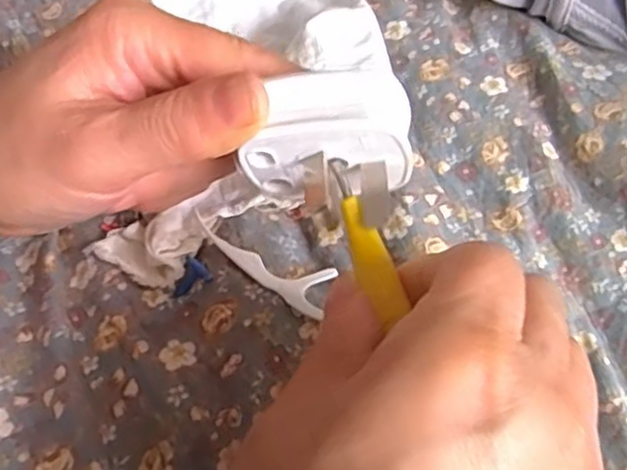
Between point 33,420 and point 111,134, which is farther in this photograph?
point 33,420

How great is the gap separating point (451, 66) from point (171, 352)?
0.559 feet

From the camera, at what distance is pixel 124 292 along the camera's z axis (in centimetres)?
25.0

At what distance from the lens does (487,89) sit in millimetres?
294

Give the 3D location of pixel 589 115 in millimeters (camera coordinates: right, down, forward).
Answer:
(115, -50, 280)

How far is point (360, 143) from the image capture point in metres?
0.197

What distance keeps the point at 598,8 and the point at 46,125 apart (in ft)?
0.772

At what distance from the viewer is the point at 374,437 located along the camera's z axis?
5.21 inches

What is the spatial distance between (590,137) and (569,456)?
0.553ft

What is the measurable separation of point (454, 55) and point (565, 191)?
0.271 feet

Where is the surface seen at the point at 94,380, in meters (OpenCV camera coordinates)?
(-0.073, 0.049, 0.236)

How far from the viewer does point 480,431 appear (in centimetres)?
13.2

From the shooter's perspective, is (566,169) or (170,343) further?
(566,169)

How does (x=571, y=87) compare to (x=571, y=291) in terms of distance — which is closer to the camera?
(x=571, y=291)

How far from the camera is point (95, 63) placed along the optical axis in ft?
0.682

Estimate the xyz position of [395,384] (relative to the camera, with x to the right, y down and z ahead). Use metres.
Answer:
(0.016, 0.030, 0.136)

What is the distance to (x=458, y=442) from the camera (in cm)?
13.1

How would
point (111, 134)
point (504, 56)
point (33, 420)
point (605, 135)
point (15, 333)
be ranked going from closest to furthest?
point (111, 134) < point (33, 420) < point (15, 333) < point (605, 135) < point (504, 56)

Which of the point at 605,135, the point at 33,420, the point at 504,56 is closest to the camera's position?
the point at 33,420

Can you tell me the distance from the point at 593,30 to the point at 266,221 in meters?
0.176

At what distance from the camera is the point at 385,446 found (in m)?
0.131

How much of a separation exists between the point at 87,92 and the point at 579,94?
19.8 cm

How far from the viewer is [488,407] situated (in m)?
0.134
